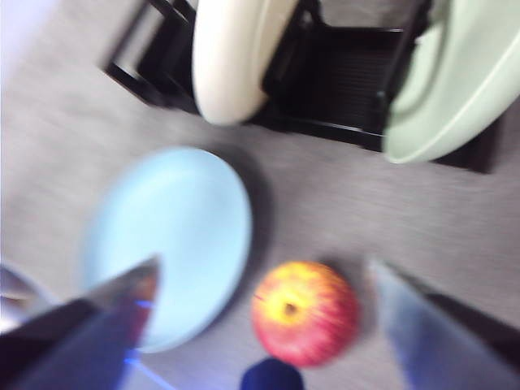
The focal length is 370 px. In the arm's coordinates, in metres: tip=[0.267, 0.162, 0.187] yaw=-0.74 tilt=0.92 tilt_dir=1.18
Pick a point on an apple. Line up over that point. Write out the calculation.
Apple: pixel (305, 314)
Where the gripper would land: (344, 315)
Gap right in the picture ≈ -0.023 m
Gap up in the picture ≈ 0.000 m
Picture right, in the arm's axes = (cos(yaw), sin(yaw)) = (cos(-0.74), sin(-0.74)) = (0.738, -0.674)
Picture up, in the arm's axes = (-sin(yaw), cos(yaw)) = (0.674, 0.738)
Move = gap right × picture right + gap up × picture up = -0.023 × (0.738, -0.674) + 0.000 × (0.674, 0.738) = (-0.017, 0.016) m
Target = tip + move = (0.267, 0.162) + (-0.017, 0.016) = (0.250, 0.178) m
Distance to move = √((-0.017)² + 0.016²) = 0.023 m
Already lined up (within 0.02 m)? 0.023 ≥ 0.02, so no
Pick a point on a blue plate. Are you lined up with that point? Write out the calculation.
Blue plate: pixel (166, 244)
Where the gripper would land: (344, 315)
Gap right in the picture ≈ -0.187 m
Gap up in the picture ≈ 0.086 m
Picture right, in the arm's axes = (cos(yaw), sin(yaw)) = (cos(-0.74), sin(-0.74)) = (0.738, -0.674)
Picture up, in the arm's axes = (-sin(yaw), cos(yaw)) = (0.674, 0.738)
Move = gap right × picture right + gap up × picture up = -0.187 × (0.738, -0.674) + 0.086 × (0.674, 0.738) = (-0.080, 0.190) m
Target = tip + move = (0.267, 0.162) + (-0.080, 0.190) = (0.187, 0.352) m
Distance to move = √((-0.080)² + 0.190²) = 0.206 m
Lined up (within 0.02 m)? 0.206 ≥ 0.02, so no
